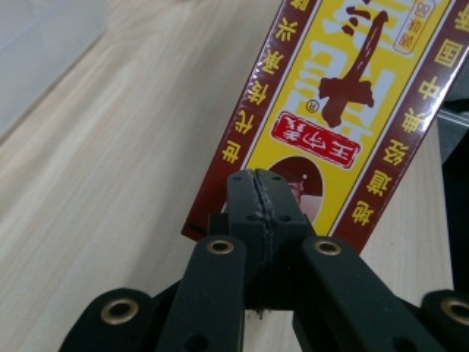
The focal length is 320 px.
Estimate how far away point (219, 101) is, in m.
0.224
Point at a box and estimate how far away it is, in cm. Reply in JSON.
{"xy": [361, 60], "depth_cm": 12.1}
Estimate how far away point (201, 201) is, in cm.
13.0
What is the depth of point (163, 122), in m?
0.207
